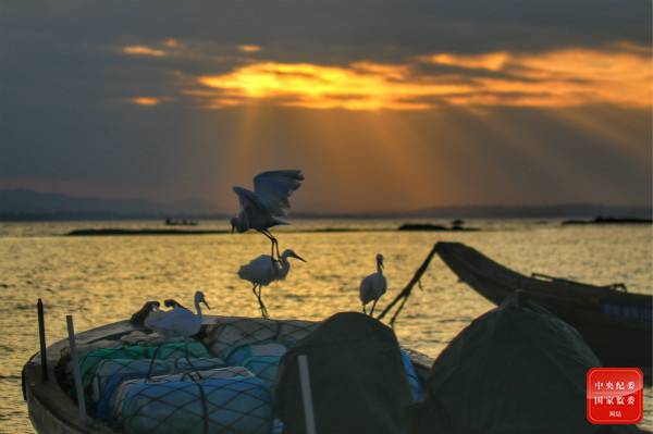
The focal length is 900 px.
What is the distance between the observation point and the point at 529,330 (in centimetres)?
697

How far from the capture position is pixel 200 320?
9203 mm

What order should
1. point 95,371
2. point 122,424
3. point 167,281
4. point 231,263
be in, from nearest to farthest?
point 122,424
point 95,371
point 167,281
point 231,263

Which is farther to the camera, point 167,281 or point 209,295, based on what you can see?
point 167,281

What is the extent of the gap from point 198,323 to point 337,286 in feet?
129

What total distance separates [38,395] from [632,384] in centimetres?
616

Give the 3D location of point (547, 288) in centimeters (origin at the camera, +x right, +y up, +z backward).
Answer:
(528, -171, -2144)

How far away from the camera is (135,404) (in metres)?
7.73

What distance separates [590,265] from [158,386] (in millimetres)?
66808

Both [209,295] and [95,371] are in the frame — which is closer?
[95,371]

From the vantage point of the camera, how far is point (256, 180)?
474 inches

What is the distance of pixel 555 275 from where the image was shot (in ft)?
197

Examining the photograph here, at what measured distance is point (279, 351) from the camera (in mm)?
9289

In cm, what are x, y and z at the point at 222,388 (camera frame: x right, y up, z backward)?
(-89, -147, -769)

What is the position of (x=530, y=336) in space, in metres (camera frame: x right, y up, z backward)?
(1.57, -0.92, -6.94)

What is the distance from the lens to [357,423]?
23.1ft

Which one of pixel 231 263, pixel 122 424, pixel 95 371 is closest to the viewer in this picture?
pixel 122 424

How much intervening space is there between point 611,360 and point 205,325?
12.0 m

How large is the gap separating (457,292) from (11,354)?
25993 mm

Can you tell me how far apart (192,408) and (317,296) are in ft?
115

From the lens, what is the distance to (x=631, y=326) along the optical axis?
19.9 metres

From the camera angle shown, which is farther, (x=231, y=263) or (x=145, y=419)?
(x=231, y=263)

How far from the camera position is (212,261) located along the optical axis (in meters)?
77.1
